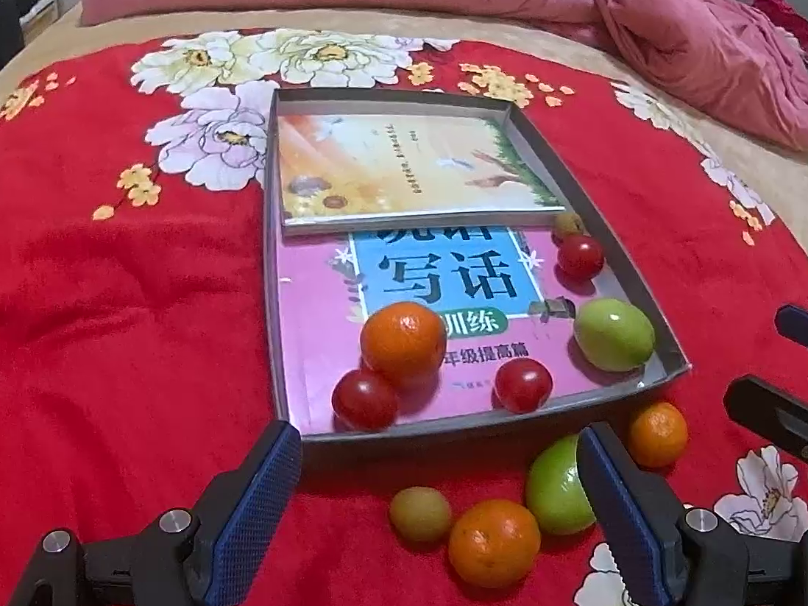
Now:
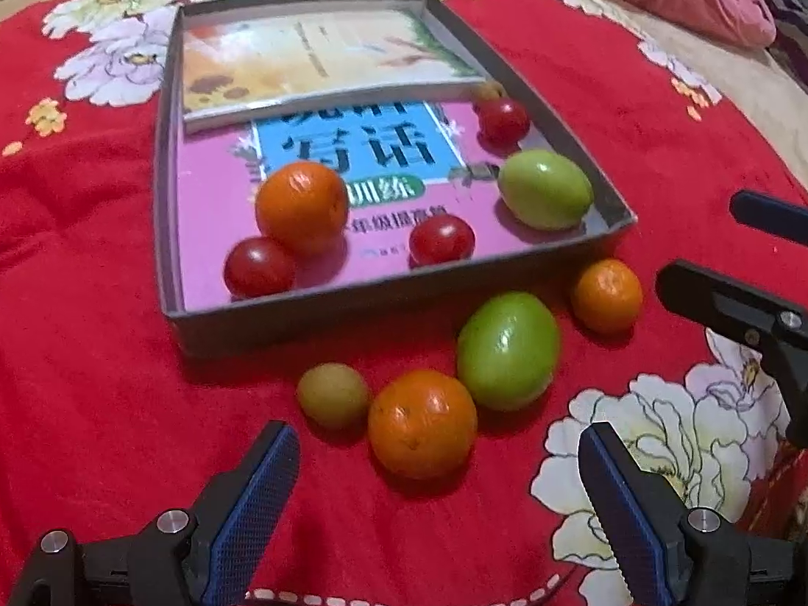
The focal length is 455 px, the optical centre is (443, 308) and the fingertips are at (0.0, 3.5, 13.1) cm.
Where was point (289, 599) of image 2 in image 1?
out of view
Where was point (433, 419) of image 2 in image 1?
[507, 543]
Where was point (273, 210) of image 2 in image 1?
[382, 349]
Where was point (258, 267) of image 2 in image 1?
[366, 399]
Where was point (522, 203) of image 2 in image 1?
[593, 348]
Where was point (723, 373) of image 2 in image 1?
[747, 502]
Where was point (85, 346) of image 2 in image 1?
[188, 442]
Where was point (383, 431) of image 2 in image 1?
[463, 549]
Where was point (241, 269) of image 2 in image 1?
[350, 399]
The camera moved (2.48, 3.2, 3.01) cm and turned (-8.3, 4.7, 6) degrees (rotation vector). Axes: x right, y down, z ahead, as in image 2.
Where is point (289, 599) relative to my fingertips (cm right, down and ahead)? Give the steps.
Same point in image 1: out of view, so can't triangulate
Estimated depth: about 13.0 cm
Right of the camera: about -5.4 cm
Down from the camera: about 10.2 cm
From the fingertips = (right, down, depth) - fingertips = (-5.4, 10.2, 13.0) - (0.0, 3.5, 13.1) = (-5.4, 6.7, -0.1) cm
Would closing now pinch that exact spot? no
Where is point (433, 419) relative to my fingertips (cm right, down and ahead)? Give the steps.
Same point in image 1: (507, 543)
Lens distortion: too large to triangulate
Estimated depth: about 15.7 cm
Right of the camera = (x - centre x) * depth / focal length = (433 - 443) * 15.7 / 455 = -0.3 cm
Down from the camera = (y - centre y) * depth / focal length = (419 - 308) * 15.7 / 455 = 3.8 cm
From the fingertips = (right, down, depth) - fingertips = (-0.3, 3.8, 15.7) - (0.0, 3.5, 13.1) = (-0.3, 0.3, 2.6) cm
Would closing now pinch that exact spot? no
